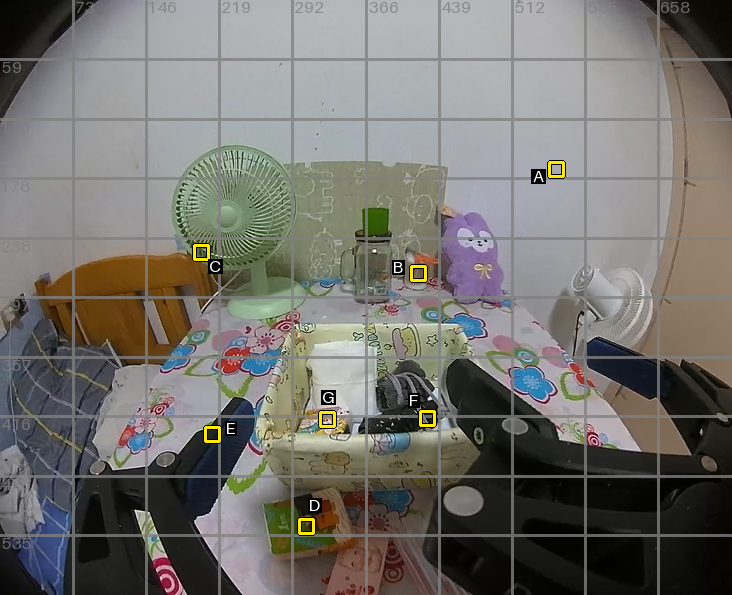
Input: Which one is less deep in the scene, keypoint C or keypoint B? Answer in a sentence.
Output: Pretty sure it's keypoint C.
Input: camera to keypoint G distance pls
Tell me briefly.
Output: 27.2 cm or so.
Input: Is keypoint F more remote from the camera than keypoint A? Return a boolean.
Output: false
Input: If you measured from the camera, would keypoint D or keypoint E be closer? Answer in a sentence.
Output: Keypoint E is closest.
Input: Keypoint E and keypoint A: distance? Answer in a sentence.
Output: That's roughly 88.6 cm.
